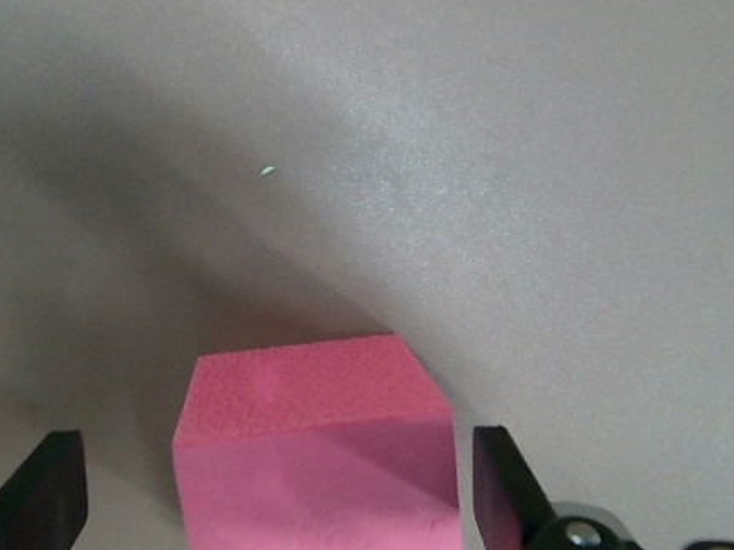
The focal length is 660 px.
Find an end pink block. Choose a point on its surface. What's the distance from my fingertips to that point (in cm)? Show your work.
Where the fingertips would meet: at (280, 436), depth ~ 16.4 cm
End pink block: at (314, 453), depth ~ 13.1 cm
Ahead = object depth - fingertip depth = 13.1 - 16.4 = -3.3 cm
Right of the fingertips ~ 0.9 cm
Down from the fingertips ~ -0.9 cm
Distance = sqrt(ahead**2 + right**2 + down**2) = sqrt((-3.3)**2 + 0.9**2 + (-0.9)**2) = 3.5 cm
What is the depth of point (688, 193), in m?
0.20
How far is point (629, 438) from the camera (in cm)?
20.0
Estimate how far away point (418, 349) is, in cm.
19.2
